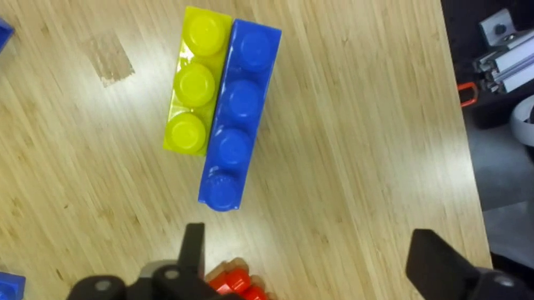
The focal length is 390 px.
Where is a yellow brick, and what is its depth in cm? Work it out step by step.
Location: (207, 25)
Endpoints: (174, 77), (219, 86)
Apparent span = sqrt((219 - 174)^2 + (86 - 77)^2) = 46 px
Real span: about 2.9 cm
Distance from the camera = focal length * real span / apparent span = 390 * 2.9 / 46 = 24.6 cm
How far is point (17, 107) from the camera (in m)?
0.43
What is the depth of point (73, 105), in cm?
42.8
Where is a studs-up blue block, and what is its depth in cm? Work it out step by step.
Location: (254, 39)
Endpoints: (216, 210), (258, 24)
Apparent span = sqrt((258 - 216)^2 + (210 - 24)^2) = 191 px
Real span: about 11.9 cm
Distance from the camera = focal length * real span / apparent span = 390 * 11.9 / 191 = 24.3 cm
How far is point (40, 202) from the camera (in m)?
0.46
